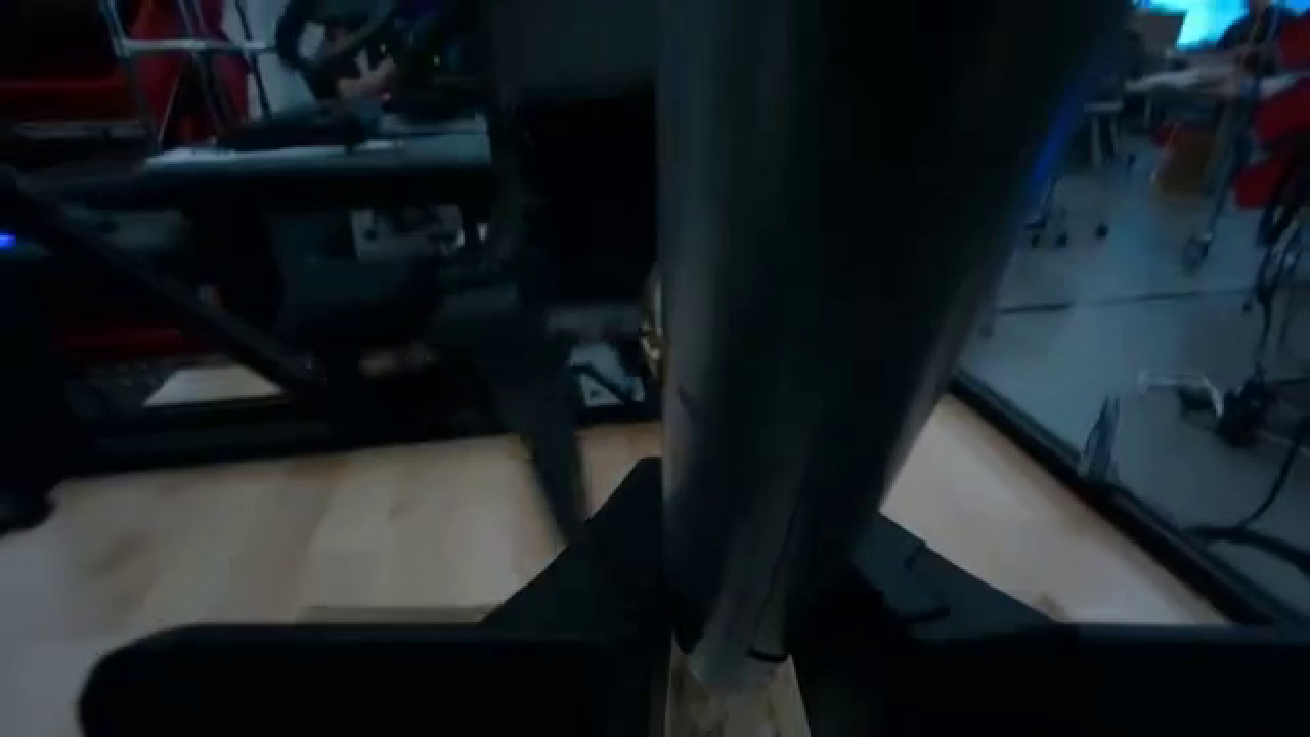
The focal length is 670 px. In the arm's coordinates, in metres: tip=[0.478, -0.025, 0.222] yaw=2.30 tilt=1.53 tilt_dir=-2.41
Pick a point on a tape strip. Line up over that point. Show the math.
Tape strip: pixel (729, 613)
Going straight down, the gripper lands: below the image
Offset right in the image ≈ -0.003 m
Offset up in the image ≈ -0.038 m (measured in the arm's xy plane; from this camera angle, the point appears above the landing spot)
Image right, in the arm's axes = (cos(yaw), sin(yaw)) = (cos(2.30), sin(2.30)) = (-0.666, 0.746)
Image up, in the arm's axes = (-sin(yaw), cos(yaw)) = (-0.746, -0.666)
Move = offset right * image right + offset up * image up = -0.003 * (-0.666, 0.746) + (-0.038) * (-0.746, -0.666) = (0.030, 0.023) m
Goal = tip + move = (0.478, -0.025) + (0.030, 0.023) = (0.508, -0.002) m
Length of the move = sqrt(0.030^2 + 0.023^2) = 0.038 m
Already lined up (within 0.02 m)? 0.038 >= 0.02, so no
